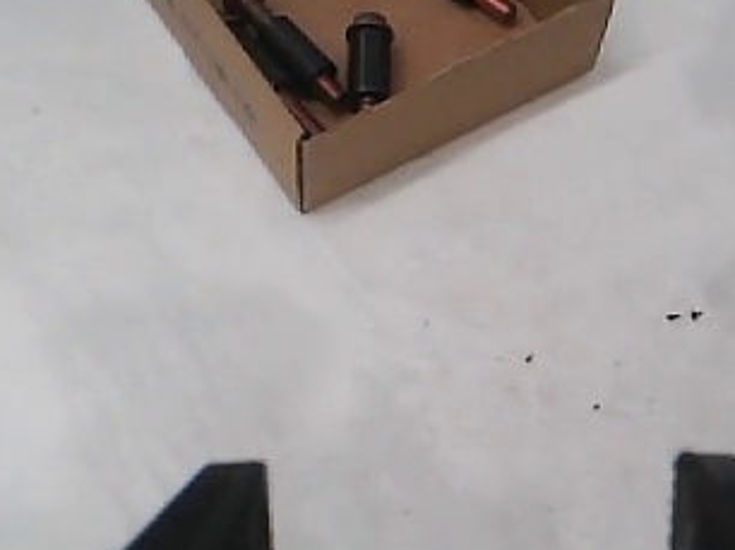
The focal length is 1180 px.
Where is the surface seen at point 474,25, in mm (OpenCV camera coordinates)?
(47, -110, 514)

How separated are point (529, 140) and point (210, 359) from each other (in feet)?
0.523

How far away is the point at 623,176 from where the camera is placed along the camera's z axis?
47.7 cm

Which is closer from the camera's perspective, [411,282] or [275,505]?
[275,505]

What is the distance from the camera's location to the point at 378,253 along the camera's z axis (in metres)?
0.454

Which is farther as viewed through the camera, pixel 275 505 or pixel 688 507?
pixel 275 505

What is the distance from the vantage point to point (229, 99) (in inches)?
18.72

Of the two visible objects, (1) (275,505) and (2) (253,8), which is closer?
(1) (275,505)

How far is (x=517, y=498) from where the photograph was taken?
0.406m

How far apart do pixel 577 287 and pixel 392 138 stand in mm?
91

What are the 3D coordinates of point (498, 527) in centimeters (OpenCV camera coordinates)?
(4.4, 8.5, 40.1)

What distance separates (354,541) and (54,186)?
0.182m

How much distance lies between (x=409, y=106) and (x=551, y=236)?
0.076 m

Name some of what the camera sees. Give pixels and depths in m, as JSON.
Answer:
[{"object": "box", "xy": [452, 85], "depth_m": 0.448}]

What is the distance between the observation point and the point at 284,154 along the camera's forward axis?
1.461 feet

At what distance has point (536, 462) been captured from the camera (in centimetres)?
41.3

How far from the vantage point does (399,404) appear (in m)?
0.423

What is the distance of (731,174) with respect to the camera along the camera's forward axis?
48.0 centimetres
